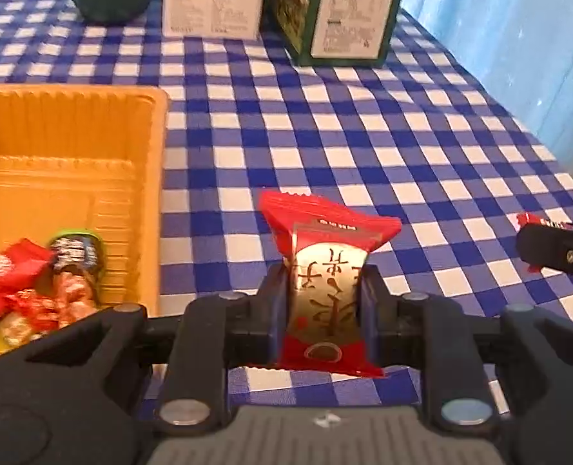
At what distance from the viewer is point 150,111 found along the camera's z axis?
15.82 inches

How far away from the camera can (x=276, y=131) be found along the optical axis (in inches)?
19.39

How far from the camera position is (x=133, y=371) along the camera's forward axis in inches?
3.48

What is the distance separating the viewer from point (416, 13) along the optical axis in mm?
859

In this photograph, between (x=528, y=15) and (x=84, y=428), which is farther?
(x=528, y=15)

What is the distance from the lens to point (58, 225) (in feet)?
1.21

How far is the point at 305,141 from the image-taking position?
48.9cm

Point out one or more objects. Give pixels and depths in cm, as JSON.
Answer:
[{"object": "orange tray", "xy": [146, 163], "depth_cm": 35.5}]

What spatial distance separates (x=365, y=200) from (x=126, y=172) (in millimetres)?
224

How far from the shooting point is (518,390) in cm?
7.9

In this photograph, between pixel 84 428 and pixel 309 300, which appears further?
pixel 309 300

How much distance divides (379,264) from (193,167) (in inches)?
7.50

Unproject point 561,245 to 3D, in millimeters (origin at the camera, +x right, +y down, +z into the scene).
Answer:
(116, 9, 181)

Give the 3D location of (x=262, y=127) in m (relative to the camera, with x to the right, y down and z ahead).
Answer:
(-0.025, -0.109, 0.493)

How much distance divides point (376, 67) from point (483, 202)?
26.0 centimetres

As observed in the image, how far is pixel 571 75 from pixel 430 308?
1.08 metres

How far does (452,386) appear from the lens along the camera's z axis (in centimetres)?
6.9

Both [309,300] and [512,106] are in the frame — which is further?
[512,106]
